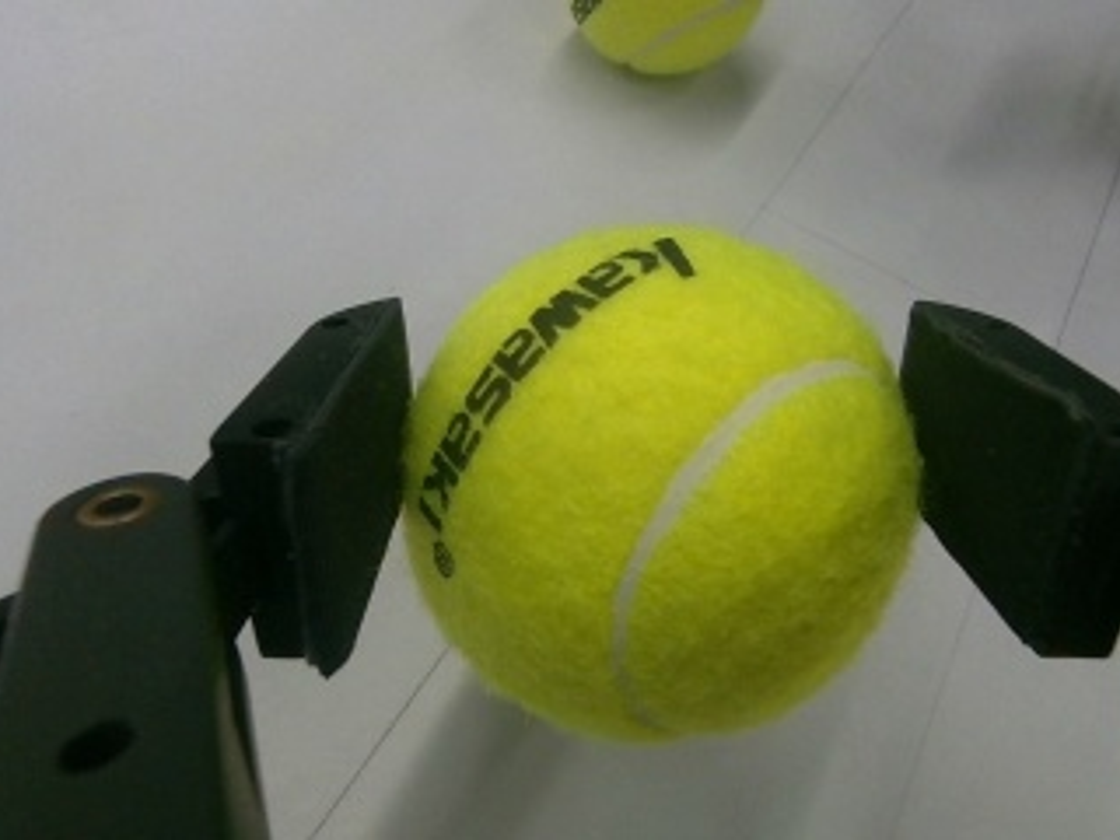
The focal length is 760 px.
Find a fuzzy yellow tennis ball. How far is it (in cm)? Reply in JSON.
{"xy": [666, 477], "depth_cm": 6.6}
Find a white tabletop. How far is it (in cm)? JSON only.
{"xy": [127, 194], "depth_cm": 20.3}
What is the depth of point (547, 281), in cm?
7.8
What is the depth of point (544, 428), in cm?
6.9
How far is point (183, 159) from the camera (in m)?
0.21
